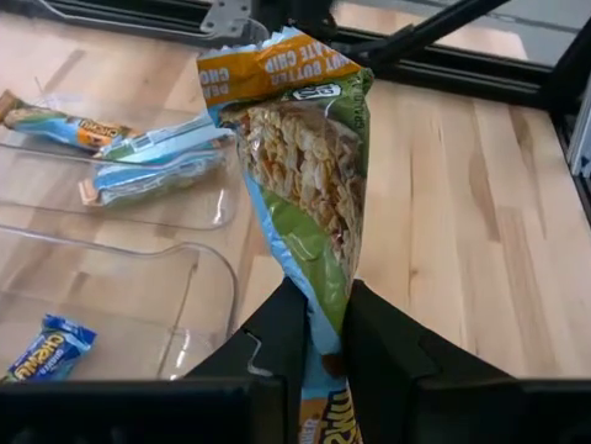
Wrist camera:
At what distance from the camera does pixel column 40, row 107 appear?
Around 38.5 cm
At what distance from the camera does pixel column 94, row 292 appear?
Around 30.3 cm
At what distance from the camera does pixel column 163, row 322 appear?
Around 29.6 cm
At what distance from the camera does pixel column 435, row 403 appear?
Around 5.3 cm
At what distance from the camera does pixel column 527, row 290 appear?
Around 35.1 cm
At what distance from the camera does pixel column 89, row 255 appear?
Around 32.2 cm
